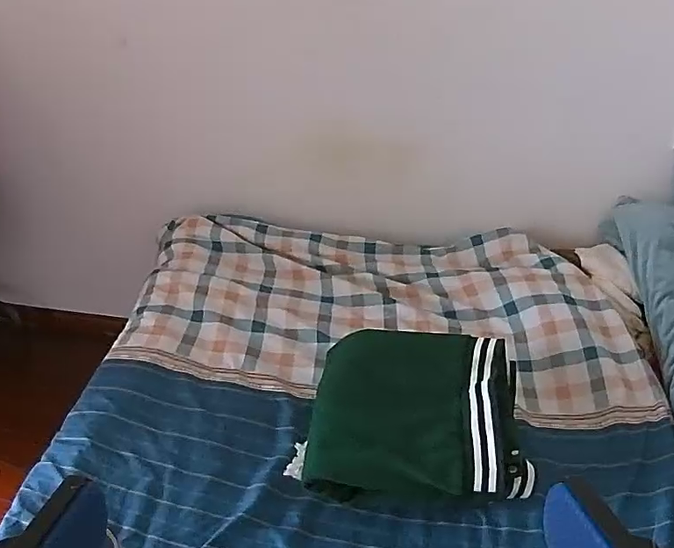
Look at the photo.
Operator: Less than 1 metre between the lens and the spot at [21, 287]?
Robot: No
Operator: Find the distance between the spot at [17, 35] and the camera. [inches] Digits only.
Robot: 41.3
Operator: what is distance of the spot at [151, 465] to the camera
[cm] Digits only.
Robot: 77.6
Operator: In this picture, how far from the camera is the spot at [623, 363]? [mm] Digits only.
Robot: 899
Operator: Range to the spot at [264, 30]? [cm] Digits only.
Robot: 103.3
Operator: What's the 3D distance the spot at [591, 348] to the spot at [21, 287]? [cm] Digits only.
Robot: 165.6
